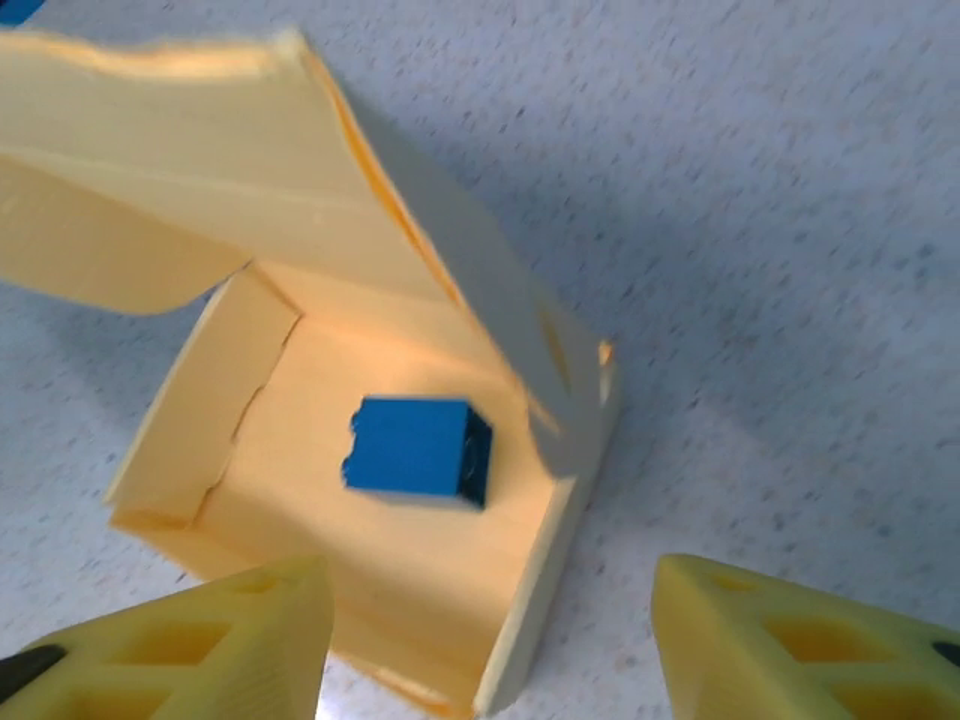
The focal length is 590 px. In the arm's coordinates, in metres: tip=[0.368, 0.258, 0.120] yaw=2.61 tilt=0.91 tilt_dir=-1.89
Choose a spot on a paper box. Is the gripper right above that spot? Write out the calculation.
Paper box: at (438, 311)
Where the gripper would land: (576, 607)
Error right in the picture ≈ -0.036 m
Error up in the picture ≈ 0.093 m
Picture right, in the arm's axes = (cos(yaw), sin(yaw)) = (cos(2.61), sin(2.61)) = (-0.862, 0.507)
Picture up, in the arm's axes = (-sin(yaw), cos(yaw)) = (-0.507, -0.862)
Move = error right * picture right + error up * picture up = -0.036 * (-0.862, 0.507) + 0.093 * (-0.507, -0.862) = (-0.016, -0.098) m
New position = tip + move = (0.368, 0.258) + (-0.016, -0.098) = (0.352, 0.160) m
Length of the move = sqrt((-0.016)^2 + (-0.098)^2) = 0.099 m
Lined up (within 0.02 m)? 0.099 >= 0.02, so no
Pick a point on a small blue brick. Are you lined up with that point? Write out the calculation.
Small blue brick: at (422, 449)
Where the gripper would land: (576, 607)
Error right in the picture ≈ -0.041 m
Error up in the picture ≈ 0.046 m
Picture right, in the arm's axes = (cos(yaw), sin(yaw)) = (cos(2.61), sin(2.61)) = (-0.862, 0.507)
Picture up, in the arm's axes = (-sin(yaw), cos(yaw)) = (-0.507, -0.862)
Move = error right * picture right + error up * picture up = -0.041 * (-0.862, 0.507) + 0.046 * (-0.507, -0.862) = (0.012, -0.060) m
New position = tip + move = (0.368, 0.258) + (0.012, -0.060) = (0.380, 0.198) m
Length of the move = sqrt(0.012^2 + (-0.060)^2) = 0.061 m
Lined up (within 0.02 m)? 0.061 >= 0.02, so no
